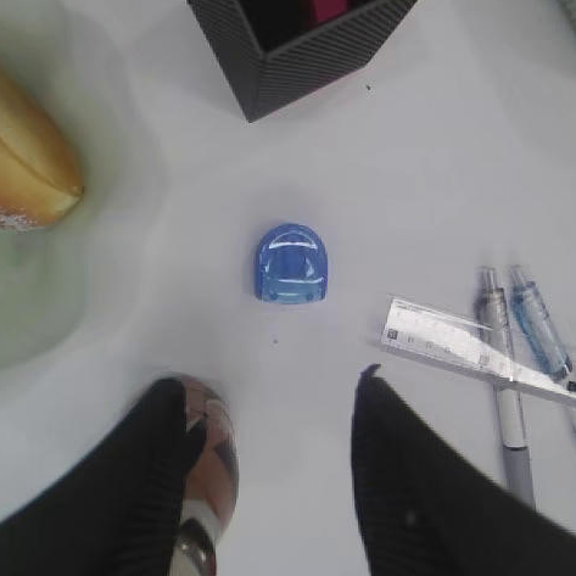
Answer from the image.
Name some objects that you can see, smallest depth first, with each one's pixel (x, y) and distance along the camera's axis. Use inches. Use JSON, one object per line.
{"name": "blue plastic object", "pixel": [291, 263], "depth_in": 11.6}
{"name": "pen", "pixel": [491, 305], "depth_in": 12.3}

